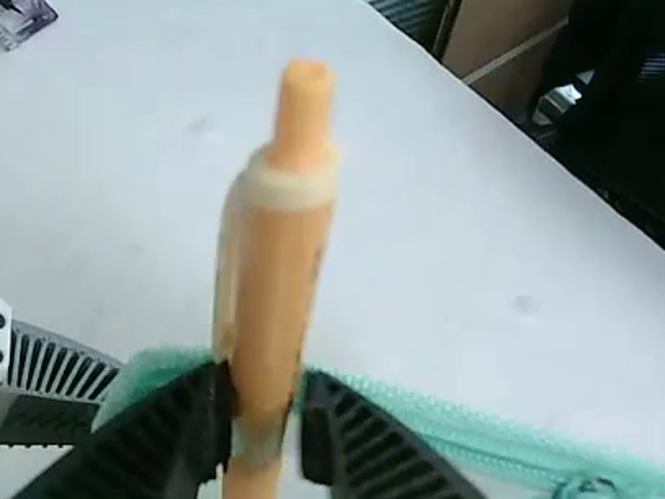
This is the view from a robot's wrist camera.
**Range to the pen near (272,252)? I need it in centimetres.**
11.0

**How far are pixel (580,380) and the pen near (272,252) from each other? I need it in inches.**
13.5

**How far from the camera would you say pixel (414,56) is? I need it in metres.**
0.532

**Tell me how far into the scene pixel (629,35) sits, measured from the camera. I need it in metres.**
0.668

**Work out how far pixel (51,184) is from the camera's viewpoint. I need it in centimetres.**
39.0

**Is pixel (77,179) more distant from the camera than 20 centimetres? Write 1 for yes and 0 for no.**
1

